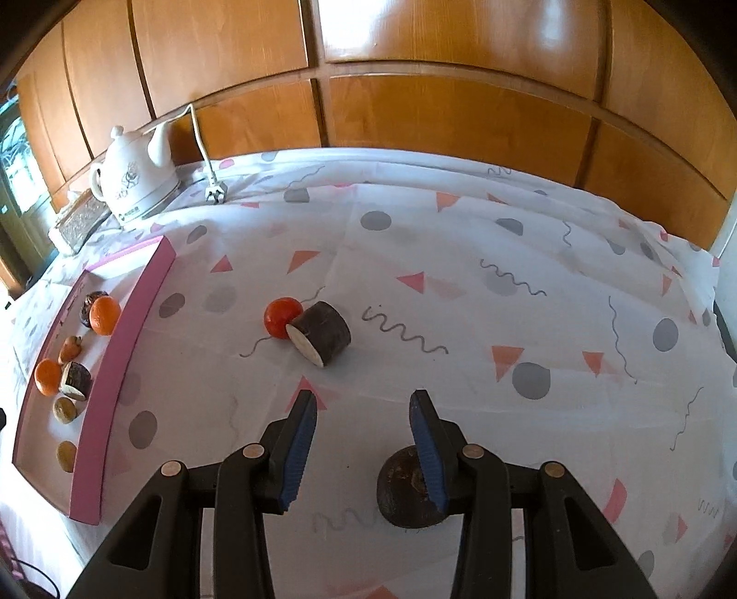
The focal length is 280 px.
Distance from camera to point (539, 361): does it exceed 300 mm? (yes/no)
no
Distance from camera to point (514, 320): does it exceed 90 mm? (yes/no)
yes
Distance from camera to point (418, 513): does it exceed 60 mm? (yes/no)
yes
Distance from camera to point (529, 333): does it exceed 100 mm? (yes/no)
yes
Distance from camera to point (317, 274): does it exceed 300 mm? (yes/no)
no
Distance from camera to point (371, 507): does it exceed 100 mm? (yes/no)
yes
How far into the scene is point (462, 127), counting from the camera? Report lengths in mm.
296 mm
I'd like to know the distance between point (462, 127) and point (371, 507). Report lengths in mm.
417 mm
